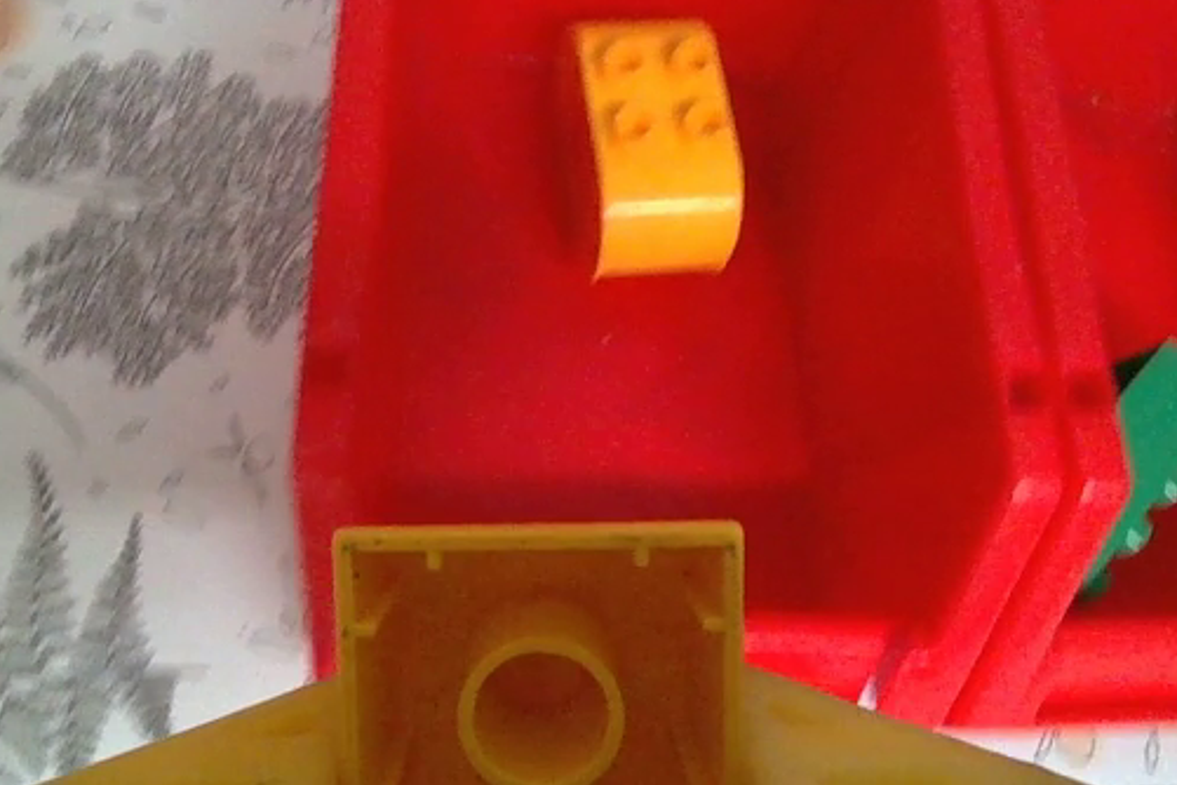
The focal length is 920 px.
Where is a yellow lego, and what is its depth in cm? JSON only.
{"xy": [668, 168], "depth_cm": 19.8}
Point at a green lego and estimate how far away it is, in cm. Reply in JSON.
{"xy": [1173, 405], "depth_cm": 20.0}
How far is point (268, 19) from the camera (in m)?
0.246
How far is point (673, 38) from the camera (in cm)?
20.7
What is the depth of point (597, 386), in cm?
22.0
